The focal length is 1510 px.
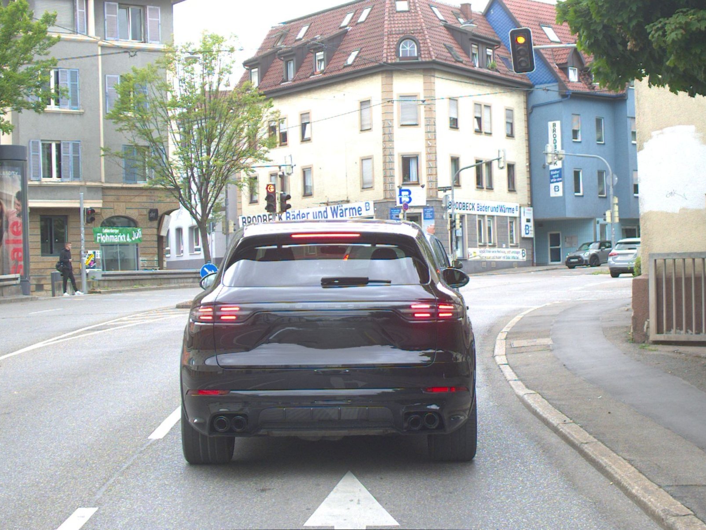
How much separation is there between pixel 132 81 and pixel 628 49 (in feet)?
189

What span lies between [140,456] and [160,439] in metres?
0.85

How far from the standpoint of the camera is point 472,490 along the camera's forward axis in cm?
920

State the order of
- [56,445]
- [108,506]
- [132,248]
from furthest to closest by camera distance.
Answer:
1. [132,248]
2. [56,445]
3. [108,506]

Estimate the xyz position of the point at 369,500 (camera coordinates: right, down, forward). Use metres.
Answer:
(0.10, 1.37, 8.89)

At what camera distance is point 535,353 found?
19.4 metres

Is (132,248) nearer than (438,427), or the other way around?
(438,427)

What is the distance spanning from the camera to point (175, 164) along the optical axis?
235ft

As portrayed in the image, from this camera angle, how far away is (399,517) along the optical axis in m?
8.43

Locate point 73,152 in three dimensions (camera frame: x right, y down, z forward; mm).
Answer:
(-13320, -5323, 72045)

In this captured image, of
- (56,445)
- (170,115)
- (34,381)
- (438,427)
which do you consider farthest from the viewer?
(170,115)

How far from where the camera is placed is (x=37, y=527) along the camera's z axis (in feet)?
26.8

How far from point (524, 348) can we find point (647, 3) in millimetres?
7449

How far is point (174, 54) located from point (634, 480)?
64555mm

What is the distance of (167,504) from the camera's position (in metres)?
9.02

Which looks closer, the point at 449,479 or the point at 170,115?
the point at 449,479

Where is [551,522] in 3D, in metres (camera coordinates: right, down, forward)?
(1.07, 1.38, 8.17)

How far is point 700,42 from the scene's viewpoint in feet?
41.9

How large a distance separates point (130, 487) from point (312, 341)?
4.84ft

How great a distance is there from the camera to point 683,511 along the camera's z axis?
806cm

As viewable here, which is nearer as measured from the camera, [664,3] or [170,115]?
[664,3]

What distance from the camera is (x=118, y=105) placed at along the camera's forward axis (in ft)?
229

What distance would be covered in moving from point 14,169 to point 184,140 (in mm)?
24531
